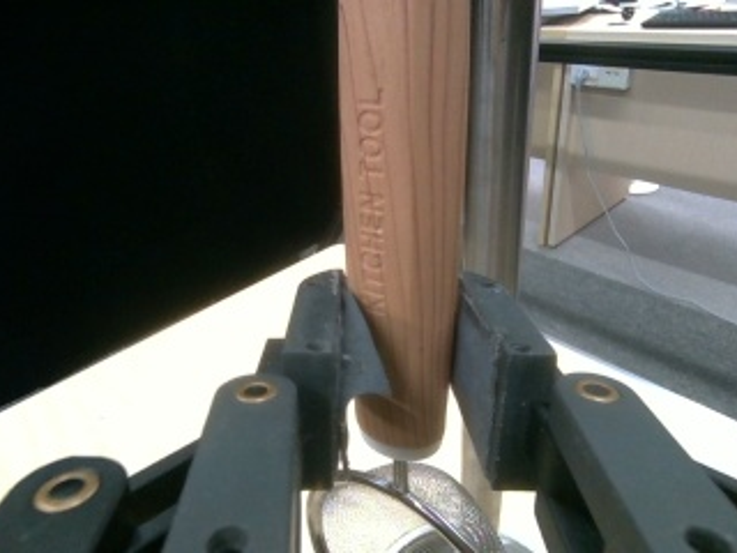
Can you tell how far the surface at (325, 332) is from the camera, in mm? Maybe 79mm.
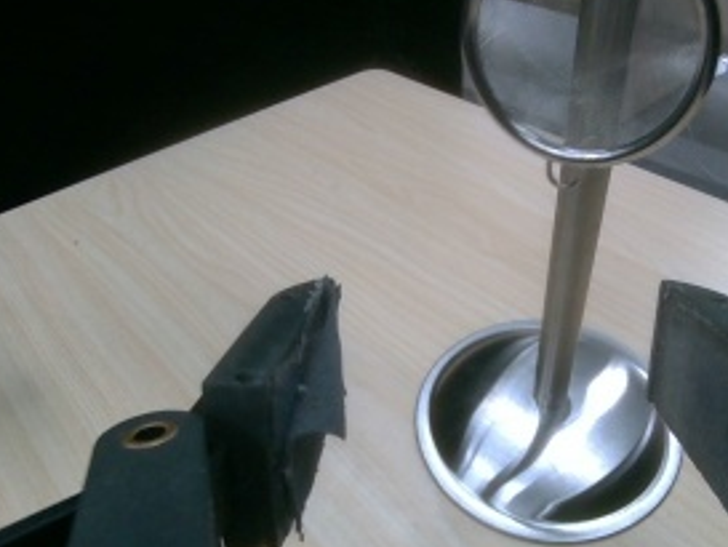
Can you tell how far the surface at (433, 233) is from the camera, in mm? Maybe 455mm.
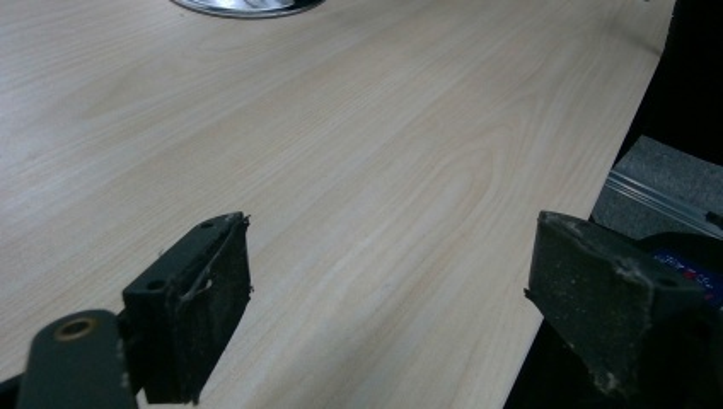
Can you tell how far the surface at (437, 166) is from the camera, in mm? Maybe 197mm.
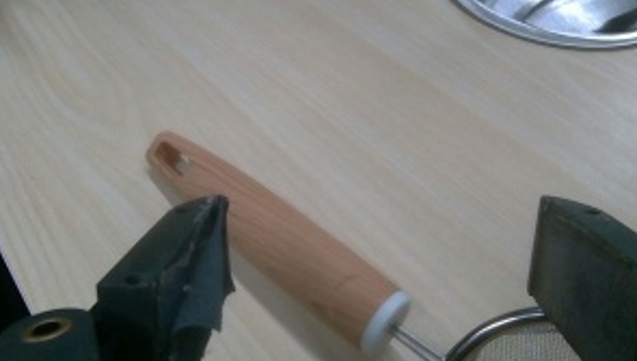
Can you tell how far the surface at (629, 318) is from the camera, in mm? Maybe 68mm.
